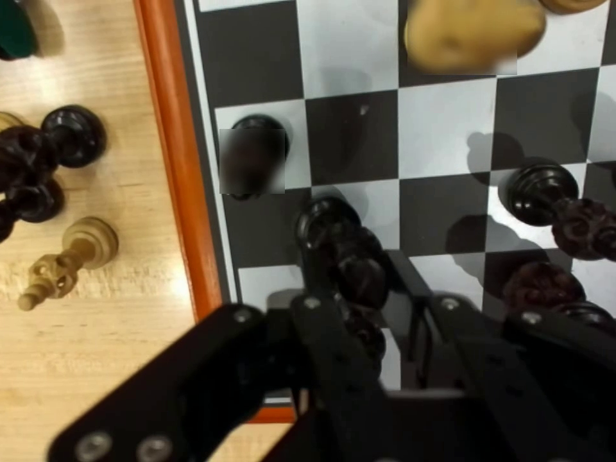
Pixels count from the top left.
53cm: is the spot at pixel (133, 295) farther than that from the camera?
No
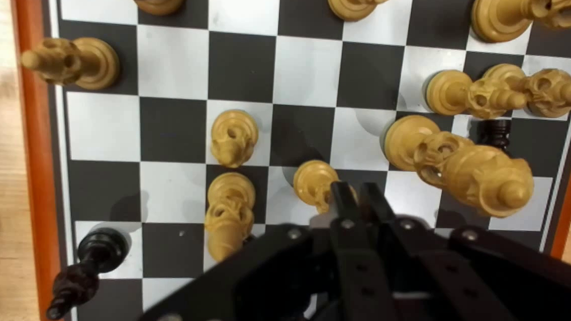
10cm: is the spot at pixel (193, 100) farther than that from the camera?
Yes
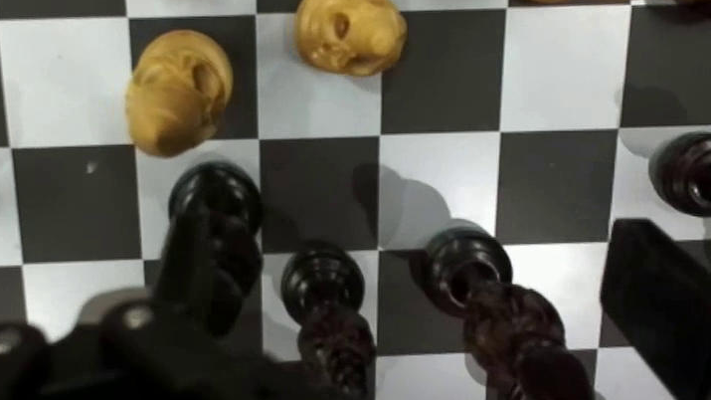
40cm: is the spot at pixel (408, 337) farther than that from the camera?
No
